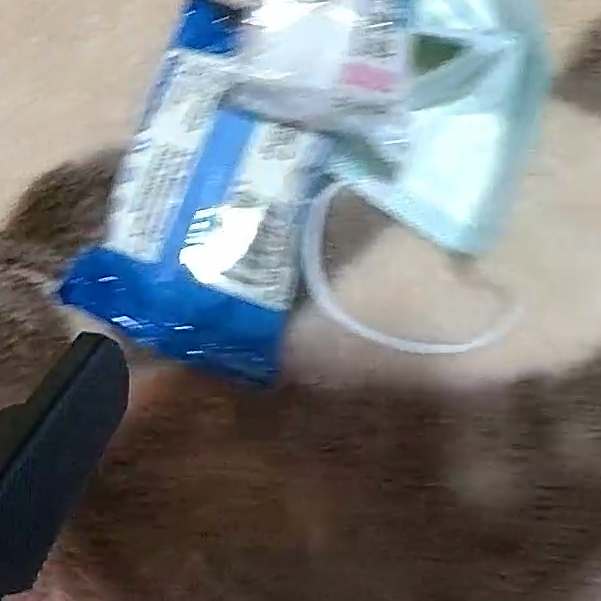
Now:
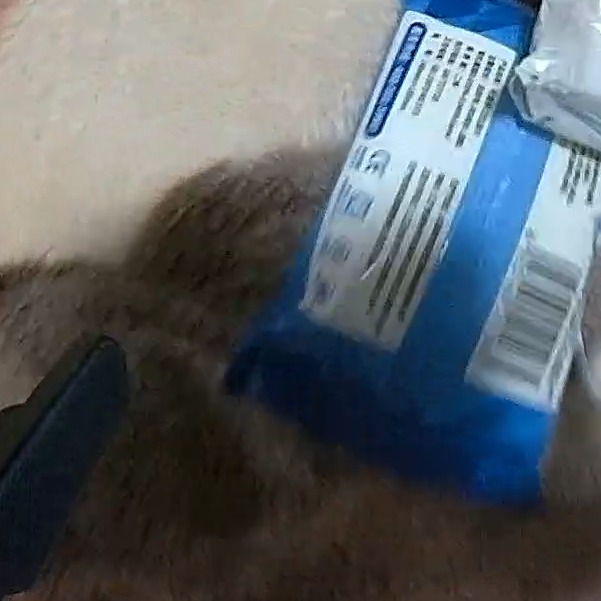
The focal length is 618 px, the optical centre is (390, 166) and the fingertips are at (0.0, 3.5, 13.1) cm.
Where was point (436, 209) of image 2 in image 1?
[181, 171]
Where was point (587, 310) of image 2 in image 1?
[320, 244]
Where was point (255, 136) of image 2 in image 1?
[84, 144]
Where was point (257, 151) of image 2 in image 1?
[86, 153]
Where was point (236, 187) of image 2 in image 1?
[72, 177]
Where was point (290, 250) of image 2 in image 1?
[106, 214]
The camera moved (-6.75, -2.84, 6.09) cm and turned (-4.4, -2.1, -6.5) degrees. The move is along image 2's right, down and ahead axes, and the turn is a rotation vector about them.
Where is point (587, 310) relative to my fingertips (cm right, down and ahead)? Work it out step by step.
Match in image 1: (320, 244)
Lens distortion: large, but it has little effect on this depth
With the camera's turn undone = (320, 244) rotated by (4.4, 2.1, 6.5) degrees = (338, 189)
Disparity in x = 338 - 587 = -249 px
Pixels from centre = 338 - 390 = -52 px
Depth = (focal length * move right - pixels from centre * move ahead) / disparity = (618 * (-6.75) - (-52) * 6.09) / (-249) = (-4171.5 - (-316.68)) / (-249) = -3854.82 / (-249) = 15.5 cm
Right of the camera ~ 5.2 cm
Down from the camera ~ 3.8 cm
Offset = (right, down, depth) - fingertips = (5.2, 3.8, 15.5) - (0.0, 3.5, 13.1) = (5.2, 0.3, 2.4) cm
Would the fingertips close on that exact spot? no
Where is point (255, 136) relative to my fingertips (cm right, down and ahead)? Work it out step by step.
Match in image 1: (84, 144)
Lens distortion: too large to triangulate
Depth by eye ~ 14.1 cm
Right of the camera = (x - centre x) * depth / focal length = (255 - 390) * 14.1 / 618 = -3.1 cm
Down from the camera = (y - centre y) * depth / focal length = (136 - 166) * 14.1 / 618 = -0.7 cm
Offset = (right, down, depth) - fingertips = (-3.1, -0.7, 14.1) - (0.0, 3.5, 13.1) = (-3.1, -4.2, 1.0) cm
Would the fingertips close on that exact spot? no
